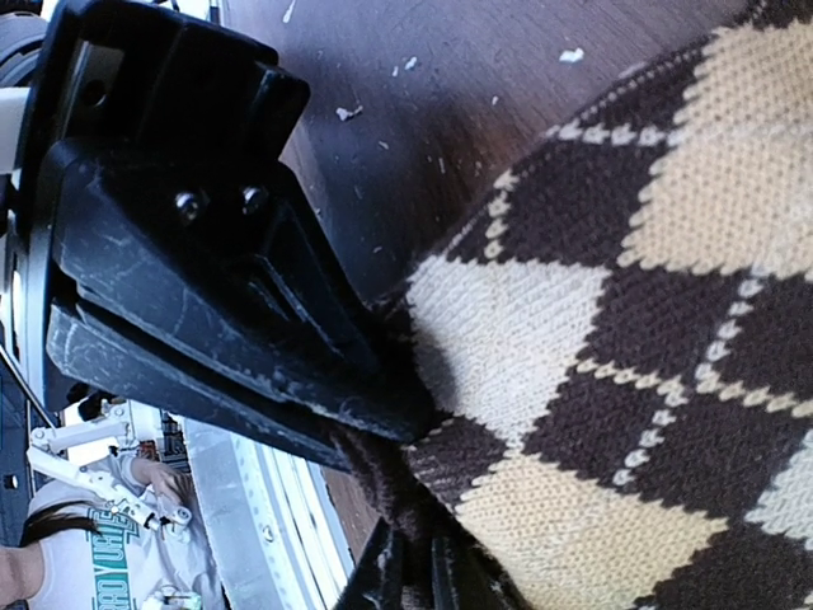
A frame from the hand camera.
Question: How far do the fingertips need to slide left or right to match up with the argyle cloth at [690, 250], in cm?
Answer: 3.4 centimetres to the right

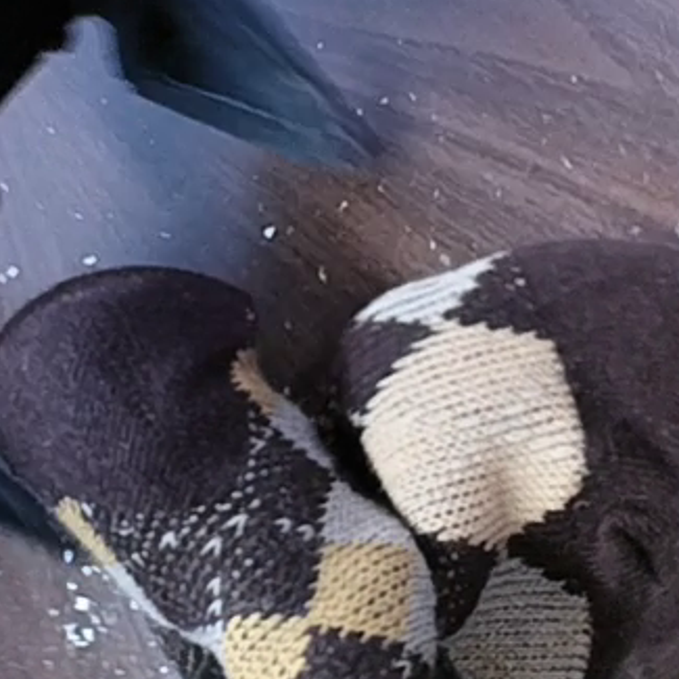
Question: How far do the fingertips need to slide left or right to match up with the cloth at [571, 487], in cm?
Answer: 3.0 centimetres to the right

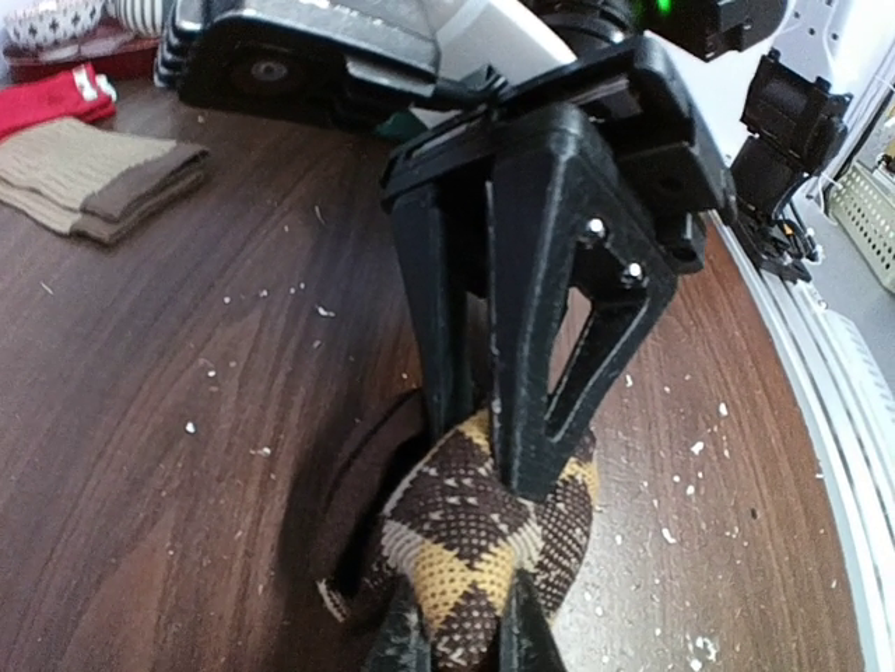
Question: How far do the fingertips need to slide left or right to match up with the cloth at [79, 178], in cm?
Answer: 19.7 centimetres to the left

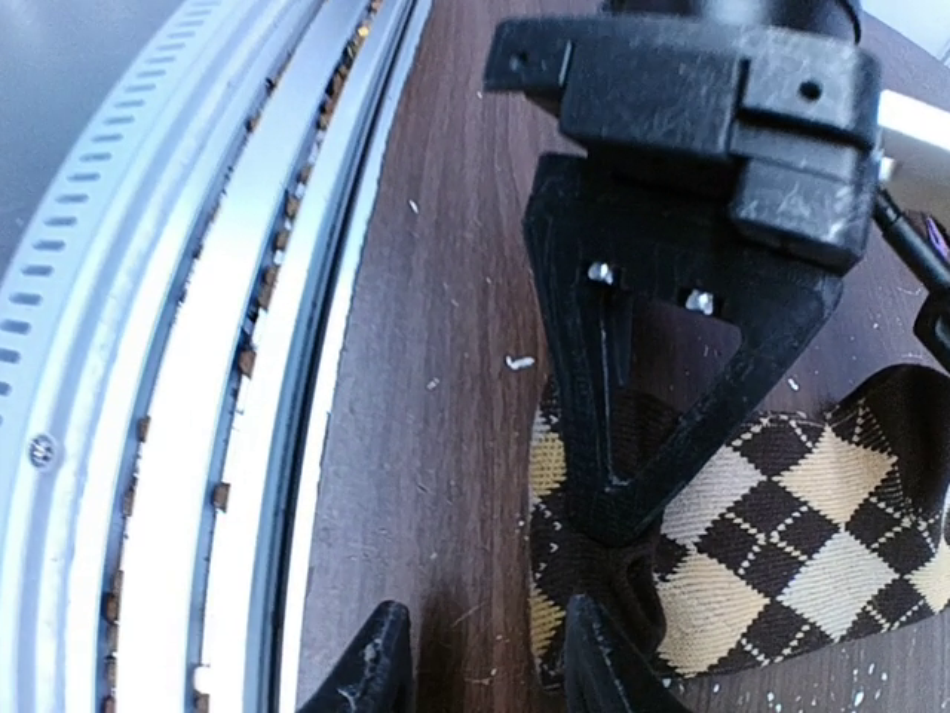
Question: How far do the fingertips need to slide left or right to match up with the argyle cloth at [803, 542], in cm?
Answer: 9.7 centimetres to the right

